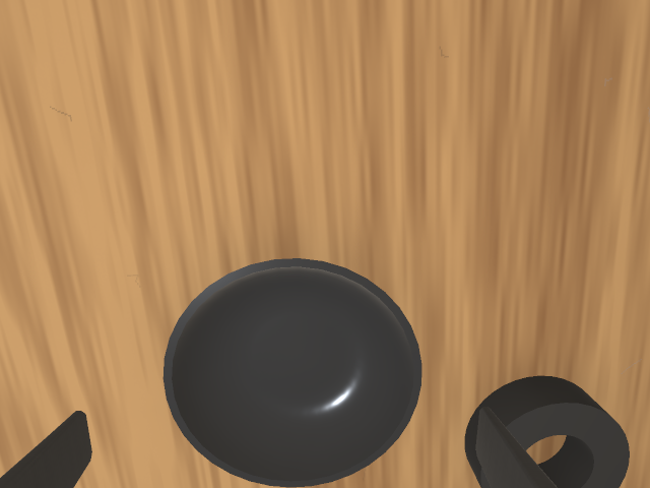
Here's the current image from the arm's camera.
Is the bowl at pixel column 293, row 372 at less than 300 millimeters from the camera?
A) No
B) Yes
B
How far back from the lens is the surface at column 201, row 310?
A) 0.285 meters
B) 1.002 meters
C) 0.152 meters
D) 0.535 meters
C
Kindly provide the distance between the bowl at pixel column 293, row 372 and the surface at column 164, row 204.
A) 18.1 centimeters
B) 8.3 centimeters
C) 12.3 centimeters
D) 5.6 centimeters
B
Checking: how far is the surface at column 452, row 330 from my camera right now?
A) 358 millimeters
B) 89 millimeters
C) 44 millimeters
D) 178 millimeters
D
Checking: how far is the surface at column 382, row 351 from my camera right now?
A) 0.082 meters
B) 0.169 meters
B
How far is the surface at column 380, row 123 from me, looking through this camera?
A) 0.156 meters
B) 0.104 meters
A
